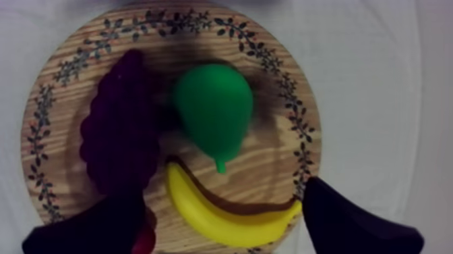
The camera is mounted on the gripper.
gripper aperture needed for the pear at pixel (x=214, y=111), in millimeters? Approx. 60 mm.
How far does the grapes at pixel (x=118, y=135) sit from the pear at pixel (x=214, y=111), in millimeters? Approx. 73 mm.
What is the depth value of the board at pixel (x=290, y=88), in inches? Approx. 9.7 in.
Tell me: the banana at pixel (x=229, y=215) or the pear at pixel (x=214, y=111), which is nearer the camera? The pear.
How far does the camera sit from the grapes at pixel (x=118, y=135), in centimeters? Approx. 17.7 cm.
